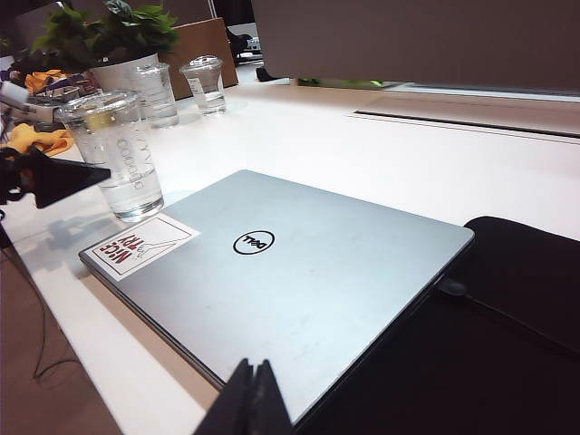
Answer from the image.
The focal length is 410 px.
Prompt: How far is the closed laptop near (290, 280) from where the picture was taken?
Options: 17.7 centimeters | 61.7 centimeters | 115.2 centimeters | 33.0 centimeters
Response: 33.0 centimeters

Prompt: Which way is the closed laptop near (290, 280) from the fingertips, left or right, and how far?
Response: Right: 0.1 centimeters.

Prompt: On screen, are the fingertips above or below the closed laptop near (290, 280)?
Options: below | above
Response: below

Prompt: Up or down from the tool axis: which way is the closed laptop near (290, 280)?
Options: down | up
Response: down

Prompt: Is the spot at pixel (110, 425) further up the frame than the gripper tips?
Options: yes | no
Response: no

